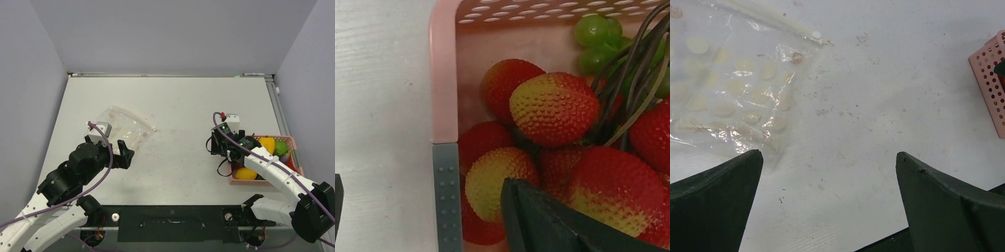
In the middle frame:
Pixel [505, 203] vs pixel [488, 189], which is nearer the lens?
pixel [505, 203]
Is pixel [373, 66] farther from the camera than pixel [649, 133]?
yes
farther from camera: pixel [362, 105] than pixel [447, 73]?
yes
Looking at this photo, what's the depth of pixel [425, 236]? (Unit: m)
0.244 m
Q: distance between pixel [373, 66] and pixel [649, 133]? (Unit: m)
0.152 m
